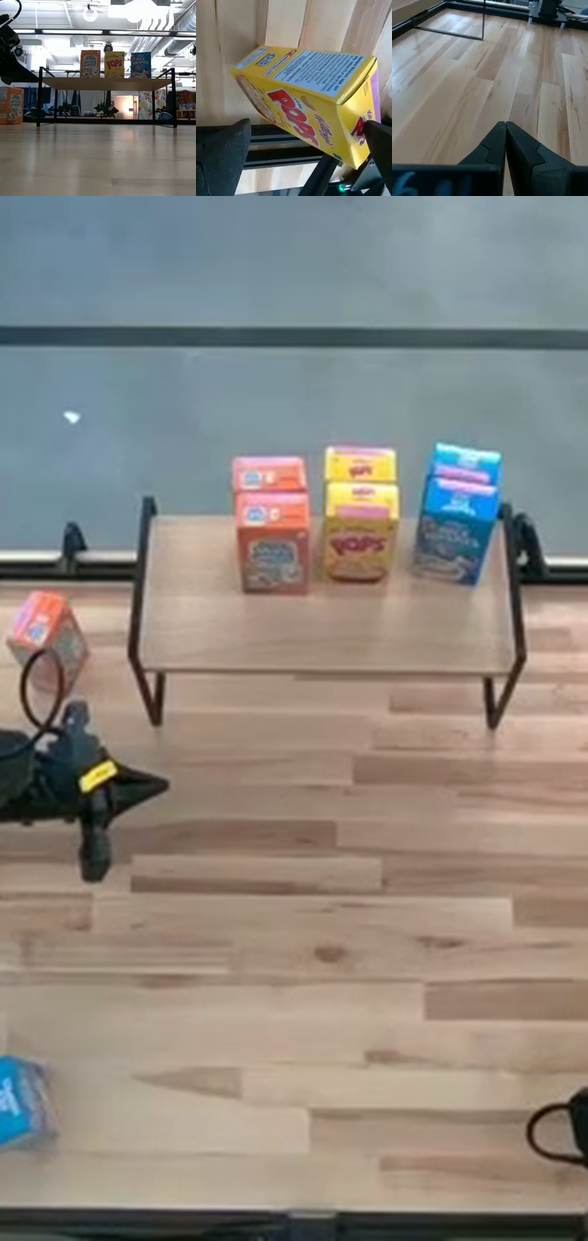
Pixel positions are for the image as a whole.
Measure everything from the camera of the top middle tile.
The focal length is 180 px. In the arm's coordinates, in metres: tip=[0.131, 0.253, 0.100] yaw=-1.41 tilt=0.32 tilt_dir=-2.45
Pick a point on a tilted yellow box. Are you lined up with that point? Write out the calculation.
Tilted yellow box: pixel (311, 103)
Going straight down, the gripper lands at: (307, 121)
Gap right in the picture ≈ 0.000 m
Gap up in the picture ≈ 0.018 m
Picture right, in the arm's axes = (cos(yaw), sin(yaw)) = (cos(-1.41), sin(-1.41)) = (0.160, -0.987)
Picture up, in the arm's axes = (-sin(yaw), cos(yaw)) = (0.987, 0.160)
Move = gap right × picture right + gap up × picture up = 0.000 × (0.160, -0.987) + 0.018 × (0.987, 0.160) = (0.018, 0.003) m
Target = tip + move = (0.131, 0.253) + (0.018, 0.003) = (0.149, 0.256) m
Distance to move = √(0.018² + 0.003²) = 0.018 m
Lined up (within 0.02 m)? 0.018 < 0.02, so yes
